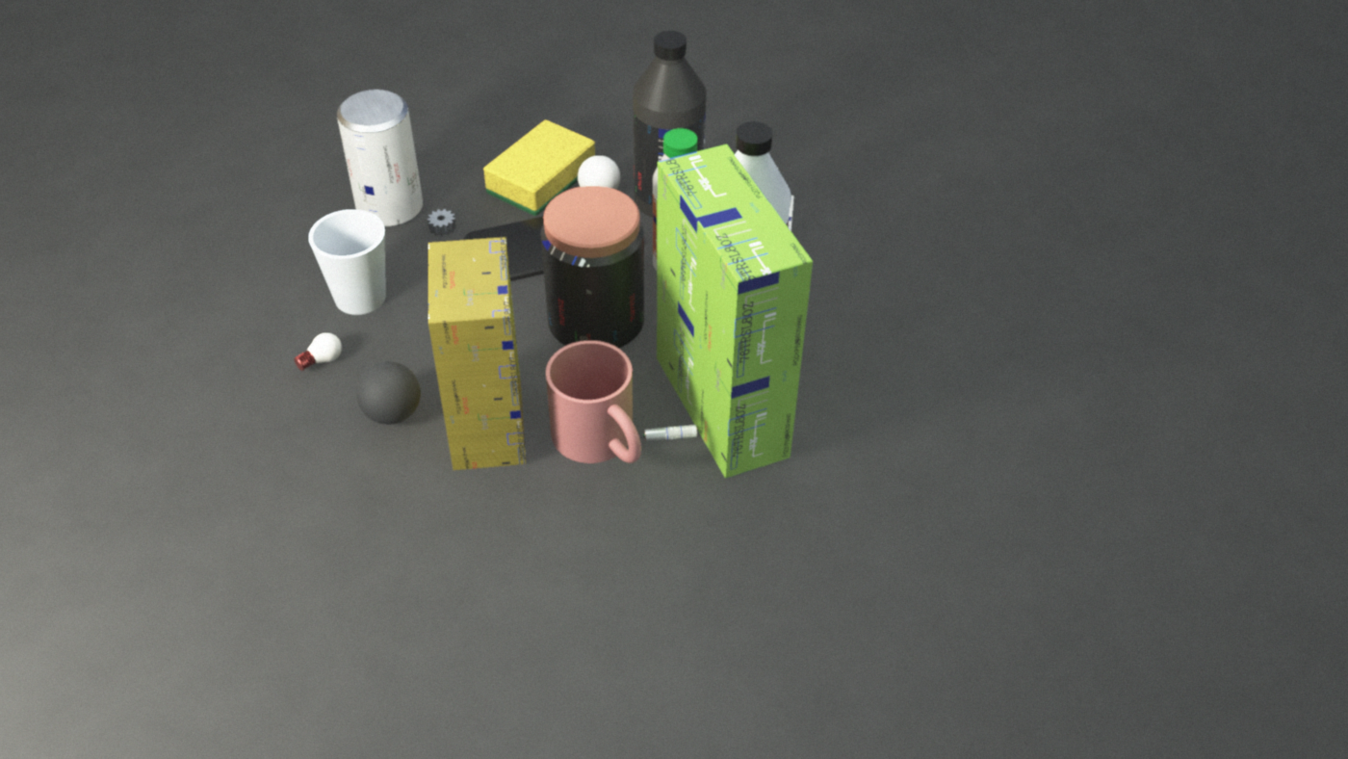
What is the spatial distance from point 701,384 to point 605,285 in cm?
12.6

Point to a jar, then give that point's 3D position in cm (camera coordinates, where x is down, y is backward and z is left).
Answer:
(593,266), at (-9.5, -113.7, 6.8)

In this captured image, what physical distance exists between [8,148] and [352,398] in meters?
0.546

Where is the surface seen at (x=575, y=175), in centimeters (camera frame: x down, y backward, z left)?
(-20.9, -138.0, 10.1)

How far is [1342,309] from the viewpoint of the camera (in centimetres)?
127.2

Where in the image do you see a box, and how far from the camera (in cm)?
[476, 352], 102.7 cm

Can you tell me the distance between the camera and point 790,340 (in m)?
1.029

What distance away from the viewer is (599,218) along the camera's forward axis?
3.772 ft

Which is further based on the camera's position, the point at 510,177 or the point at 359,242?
the point at 510,177

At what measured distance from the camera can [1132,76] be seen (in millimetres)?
1532

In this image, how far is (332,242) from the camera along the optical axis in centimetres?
124.1

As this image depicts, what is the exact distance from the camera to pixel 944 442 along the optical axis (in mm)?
1152

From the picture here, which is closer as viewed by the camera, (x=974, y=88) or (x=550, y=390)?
(x=550, y=390)

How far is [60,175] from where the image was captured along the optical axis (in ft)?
4.549

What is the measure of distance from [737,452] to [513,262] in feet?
1.075

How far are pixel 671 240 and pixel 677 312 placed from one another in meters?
0.069

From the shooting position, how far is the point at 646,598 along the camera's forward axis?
104.0cm

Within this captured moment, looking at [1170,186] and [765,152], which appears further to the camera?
[1170,186]

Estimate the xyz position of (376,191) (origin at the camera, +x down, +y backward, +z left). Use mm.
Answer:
(-181, -1299, 286)
